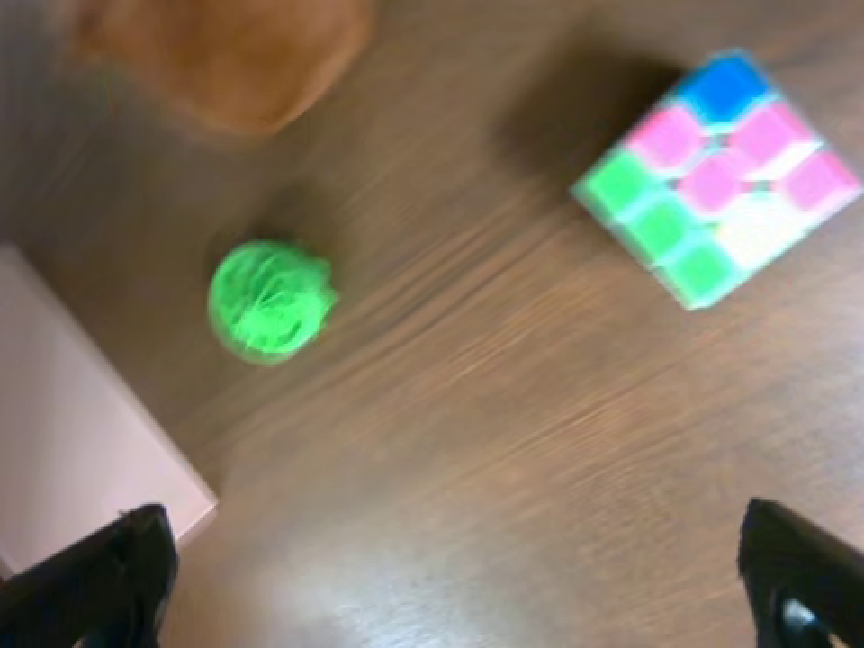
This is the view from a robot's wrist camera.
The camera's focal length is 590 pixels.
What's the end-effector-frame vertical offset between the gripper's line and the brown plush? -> Up 7.0 centimetres
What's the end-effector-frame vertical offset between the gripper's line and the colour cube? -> Up 3.6 centimetres
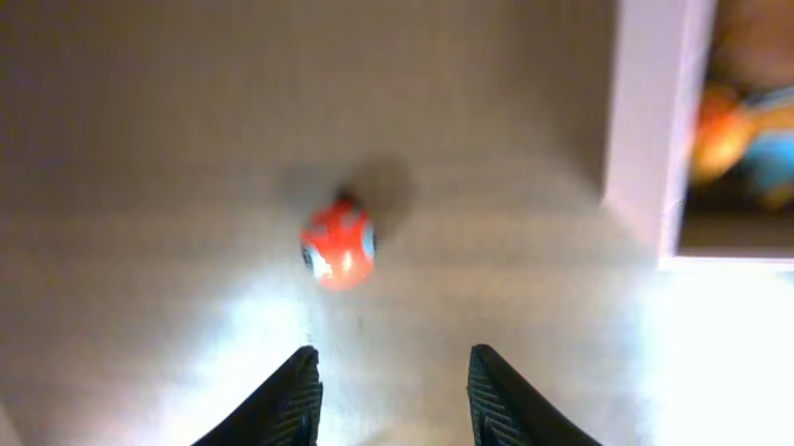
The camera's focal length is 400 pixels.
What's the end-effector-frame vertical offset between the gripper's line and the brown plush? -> Up 7.2 centimetres
